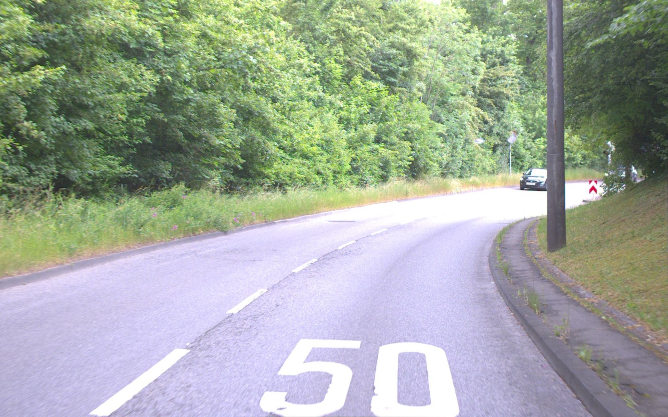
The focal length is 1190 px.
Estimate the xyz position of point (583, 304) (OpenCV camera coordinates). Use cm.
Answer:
(304, 121, 1437)

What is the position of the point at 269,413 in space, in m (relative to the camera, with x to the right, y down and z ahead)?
(-0.43, 1.42, 8.18)

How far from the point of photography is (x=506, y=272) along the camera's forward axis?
20.1 metres

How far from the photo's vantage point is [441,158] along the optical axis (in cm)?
6132

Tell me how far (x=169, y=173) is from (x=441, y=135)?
113ft

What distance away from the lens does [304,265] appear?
22.1m

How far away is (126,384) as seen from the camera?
30.1 ft

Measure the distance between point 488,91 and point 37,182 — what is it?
5823 centimetres

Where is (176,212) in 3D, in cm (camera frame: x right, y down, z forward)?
(-371, 21, 2850)

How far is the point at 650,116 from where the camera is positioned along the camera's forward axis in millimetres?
31050

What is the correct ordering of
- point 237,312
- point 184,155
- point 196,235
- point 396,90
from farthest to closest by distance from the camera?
1. point 396,90
2. point 184,155
3. point 196,235
4. point 237,312

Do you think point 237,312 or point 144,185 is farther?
point 144,185

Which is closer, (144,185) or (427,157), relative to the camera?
(144,185)

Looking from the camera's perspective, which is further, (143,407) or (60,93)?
(60,93)

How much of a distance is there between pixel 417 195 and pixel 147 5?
3444 centimetres

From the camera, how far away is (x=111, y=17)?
21.8 m

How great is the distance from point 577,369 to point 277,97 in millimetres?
27896

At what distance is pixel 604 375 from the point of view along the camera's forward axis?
916 centimetres

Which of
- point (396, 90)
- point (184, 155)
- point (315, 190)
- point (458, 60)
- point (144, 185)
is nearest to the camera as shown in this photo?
point (144, 185)

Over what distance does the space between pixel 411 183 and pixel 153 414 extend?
4909 cm

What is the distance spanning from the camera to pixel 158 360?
1052cm

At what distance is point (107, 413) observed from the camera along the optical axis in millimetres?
8012

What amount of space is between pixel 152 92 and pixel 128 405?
1747cm
